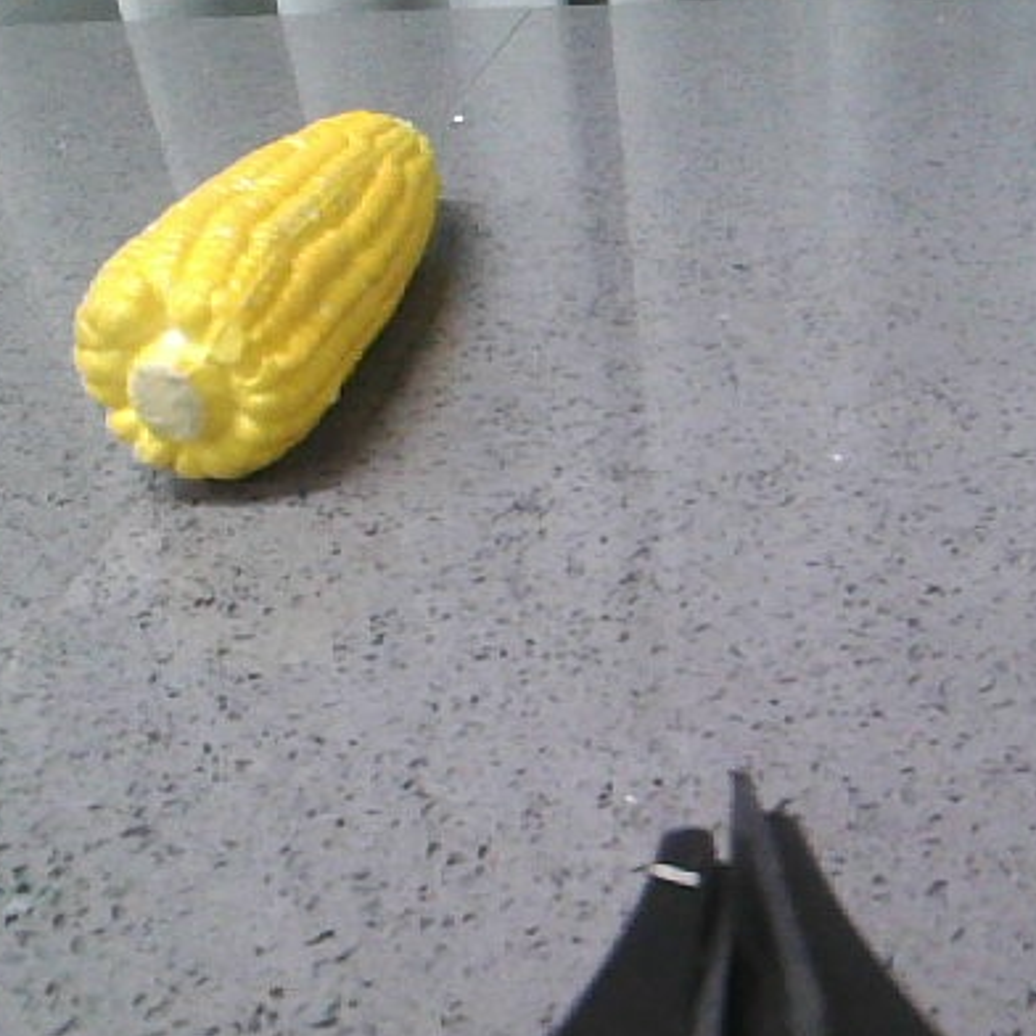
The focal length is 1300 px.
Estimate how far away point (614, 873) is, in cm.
18.5
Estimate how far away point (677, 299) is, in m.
0.353
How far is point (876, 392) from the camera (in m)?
0.302
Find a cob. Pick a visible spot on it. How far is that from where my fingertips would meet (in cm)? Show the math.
Where the fingertips would meet: pixel (746, 923), depth ≈ 11.7 cm
Cob: pixel (262, 292), depth ≈ 26.1 cm
Forward = object depth − fingertip depth = 26.1 − 11.7 = 14.4 cm
Right of the fingertips ≈ -9.3 cm
Down from the fingertips ≈ -8.7 cm
Distance = √(forward² + right² + down²) = √(14.4² + (-9.3)² + (-8.7)²) = 19.2 cm
